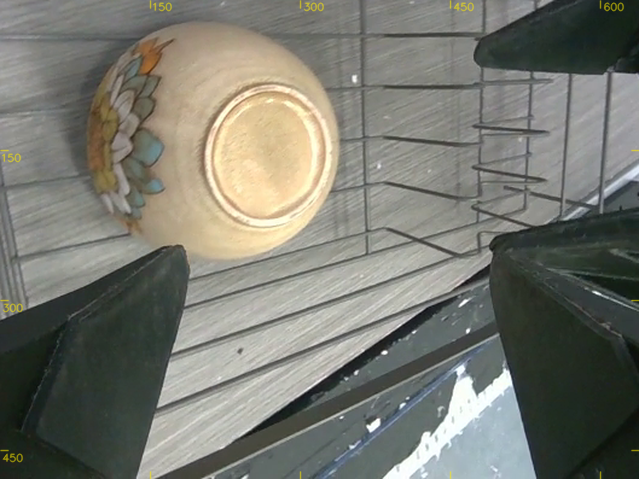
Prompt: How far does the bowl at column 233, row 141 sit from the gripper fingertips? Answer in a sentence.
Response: Distance from the claw tips to the bowl at column 233, row 141 is estimated at 3 inches.

